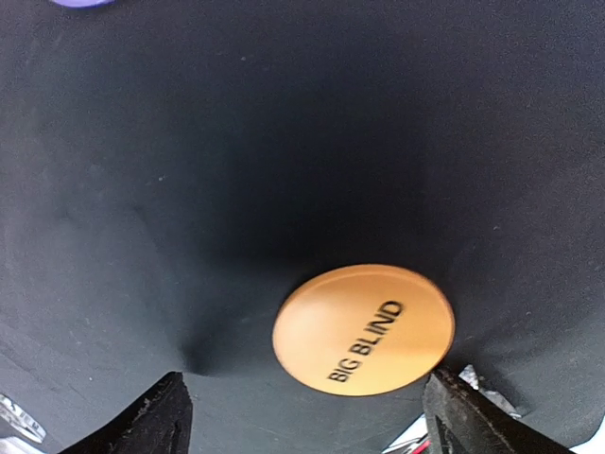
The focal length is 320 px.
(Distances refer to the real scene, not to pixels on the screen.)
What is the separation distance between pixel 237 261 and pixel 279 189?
0.070 ft

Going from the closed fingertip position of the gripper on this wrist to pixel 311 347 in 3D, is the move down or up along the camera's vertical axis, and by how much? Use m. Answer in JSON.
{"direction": "up", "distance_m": 0.019}

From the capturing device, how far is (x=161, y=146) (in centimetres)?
6.4

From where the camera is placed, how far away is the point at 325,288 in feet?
0.247

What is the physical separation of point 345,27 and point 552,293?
9.0 cm

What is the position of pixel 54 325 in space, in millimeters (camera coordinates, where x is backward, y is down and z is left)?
(-98, 40, 100)

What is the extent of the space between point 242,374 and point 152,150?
0.073 meters

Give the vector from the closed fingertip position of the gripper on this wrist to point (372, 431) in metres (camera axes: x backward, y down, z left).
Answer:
(-0.016, 0.030, -0.026)

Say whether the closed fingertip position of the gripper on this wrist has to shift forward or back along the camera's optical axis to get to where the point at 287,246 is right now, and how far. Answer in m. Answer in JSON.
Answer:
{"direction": "back", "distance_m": 0.020}

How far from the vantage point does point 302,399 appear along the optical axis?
10.0 cm

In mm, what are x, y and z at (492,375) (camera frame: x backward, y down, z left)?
(-91, 53, -66)

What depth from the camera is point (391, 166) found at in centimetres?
6.3

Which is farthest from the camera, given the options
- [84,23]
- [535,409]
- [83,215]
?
[535,409]

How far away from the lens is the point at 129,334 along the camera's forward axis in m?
0.093

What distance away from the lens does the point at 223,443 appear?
123 millimetres

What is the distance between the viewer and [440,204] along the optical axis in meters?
0.066

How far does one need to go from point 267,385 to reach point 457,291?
66 mm

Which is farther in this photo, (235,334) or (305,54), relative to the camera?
(235,334)

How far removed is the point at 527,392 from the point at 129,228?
0.499 ft

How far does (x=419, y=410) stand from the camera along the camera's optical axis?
0.102 meters

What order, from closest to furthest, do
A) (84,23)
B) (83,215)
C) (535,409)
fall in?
(84,23), (83,215), (535,409)

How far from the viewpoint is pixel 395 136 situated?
6.0cm

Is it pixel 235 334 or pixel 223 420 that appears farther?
pixel 223 420

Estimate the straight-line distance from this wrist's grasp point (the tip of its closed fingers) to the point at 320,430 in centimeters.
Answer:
3.4

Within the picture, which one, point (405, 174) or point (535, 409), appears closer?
point (405, 174)

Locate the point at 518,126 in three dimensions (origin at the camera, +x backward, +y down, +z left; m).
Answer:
(-0.057, -0.021, -0.046)
